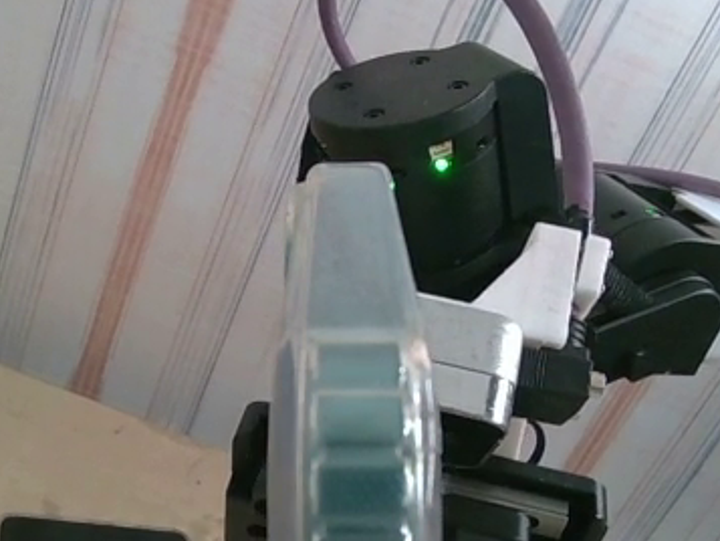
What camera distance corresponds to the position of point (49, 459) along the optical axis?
659mm

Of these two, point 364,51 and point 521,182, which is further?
point 364,51

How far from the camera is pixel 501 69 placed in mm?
238

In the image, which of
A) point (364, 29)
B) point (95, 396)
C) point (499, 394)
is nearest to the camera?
point (499, 394)

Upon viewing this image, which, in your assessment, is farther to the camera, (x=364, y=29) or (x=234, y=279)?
(x=234, y=279)

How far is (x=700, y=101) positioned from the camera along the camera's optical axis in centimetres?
72.3

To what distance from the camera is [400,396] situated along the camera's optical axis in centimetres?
6.1

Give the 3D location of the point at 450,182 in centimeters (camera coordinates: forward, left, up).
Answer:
(23.6, -2.7, 2.6)

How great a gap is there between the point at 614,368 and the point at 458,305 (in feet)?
0.423

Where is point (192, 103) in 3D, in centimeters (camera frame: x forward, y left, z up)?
(72.7, 15.4, 15.3)

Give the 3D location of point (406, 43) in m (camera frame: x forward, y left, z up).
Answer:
(0.709, -0.041, 0.200)

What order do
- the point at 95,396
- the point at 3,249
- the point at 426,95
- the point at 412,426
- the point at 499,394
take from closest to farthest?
the point at 412,426
the point at 499,394
the point at 426,95
the point at 3,249
the point at 95,396

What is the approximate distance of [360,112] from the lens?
235 millimetres

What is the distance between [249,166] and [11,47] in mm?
239

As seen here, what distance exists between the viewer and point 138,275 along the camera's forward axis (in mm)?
785

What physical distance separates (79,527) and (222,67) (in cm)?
41.2

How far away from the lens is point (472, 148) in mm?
233

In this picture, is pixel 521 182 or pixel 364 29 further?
pixel 364 29

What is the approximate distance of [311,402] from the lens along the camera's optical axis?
0.061 metres

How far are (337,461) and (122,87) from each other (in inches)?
28.38

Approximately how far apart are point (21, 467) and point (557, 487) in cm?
55.6

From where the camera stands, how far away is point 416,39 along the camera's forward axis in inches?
27.87

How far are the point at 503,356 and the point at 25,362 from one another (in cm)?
77.2
